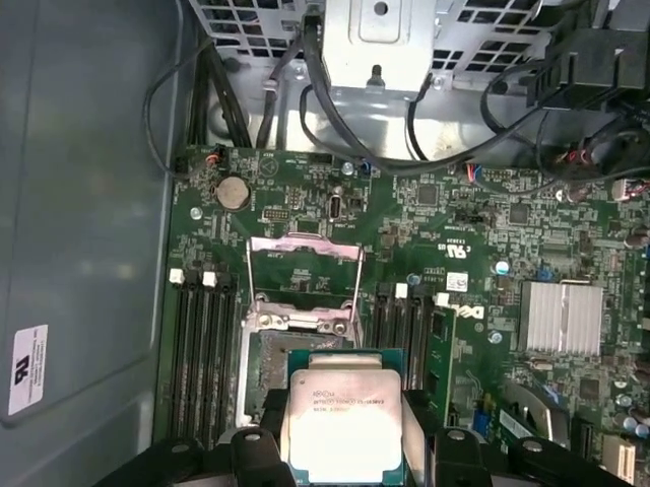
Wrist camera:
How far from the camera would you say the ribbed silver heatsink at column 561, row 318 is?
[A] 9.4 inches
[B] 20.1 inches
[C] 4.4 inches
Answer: [A]
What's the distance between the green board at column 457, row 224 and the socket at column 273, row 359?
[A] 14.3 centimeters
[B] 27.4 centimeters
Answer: [A]
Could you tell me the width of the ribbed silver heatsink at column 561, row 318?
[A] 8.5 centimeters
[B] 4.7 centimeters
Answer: [B]
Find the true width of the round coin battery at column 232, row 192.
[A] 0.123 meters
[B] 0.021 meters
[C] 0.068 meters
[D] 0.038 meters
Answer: [B]
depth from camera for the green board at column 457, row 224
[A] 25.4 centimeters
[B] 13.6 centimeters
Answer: [A]
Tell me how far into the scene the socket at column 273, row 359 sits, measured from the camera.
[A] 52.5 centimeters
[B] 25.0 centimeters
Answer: [B]
